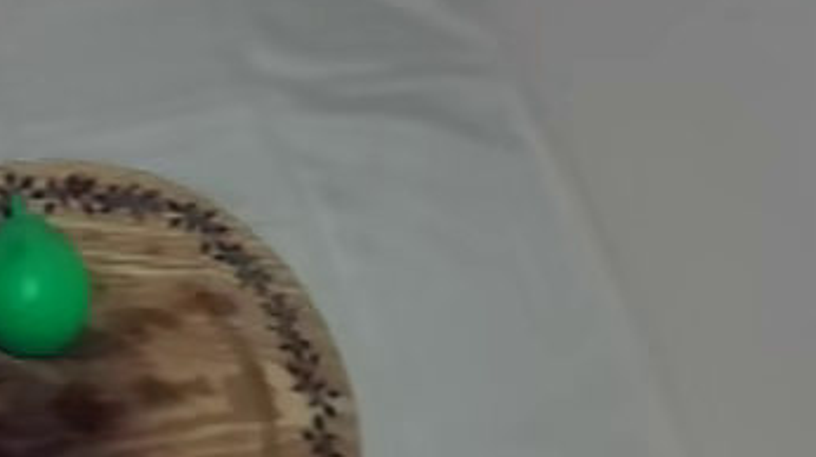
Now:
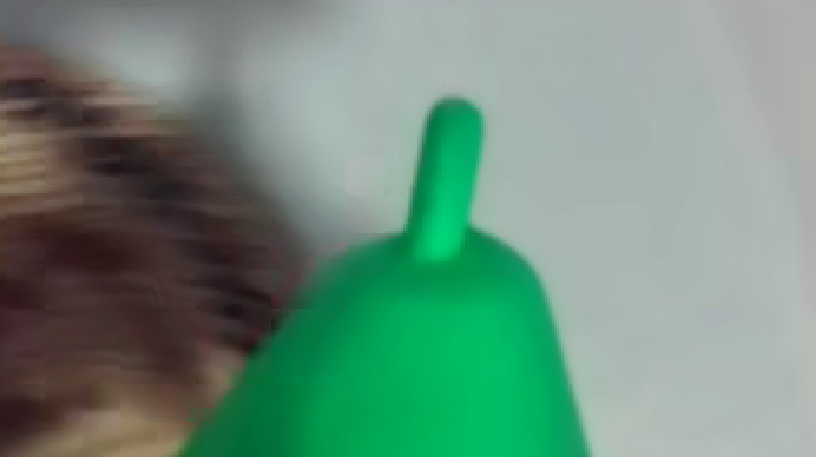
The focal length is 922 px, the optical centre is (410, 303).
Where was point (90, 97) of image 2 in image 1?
[209, 218]
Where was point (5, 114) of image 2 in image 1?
[166, 219]
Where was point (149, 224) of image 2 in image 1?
[244, 292]
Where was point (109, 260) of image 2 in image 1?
[220, 308]
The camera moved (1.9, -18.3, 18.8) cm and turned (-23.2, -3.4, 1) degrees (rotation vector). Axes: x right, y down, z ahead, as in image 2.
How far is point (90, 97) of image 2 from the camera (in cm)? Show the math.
Match in image 1: (209, 218)
Lens distortion: too large to triangulate
Depth by eye ≈ 27.5 cm
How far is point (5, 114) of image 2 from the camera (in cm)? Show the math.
Match in image 1: (166, 219)
Lens distortion: too large to triangulate
Depth by eye ≈ 26.6 cm
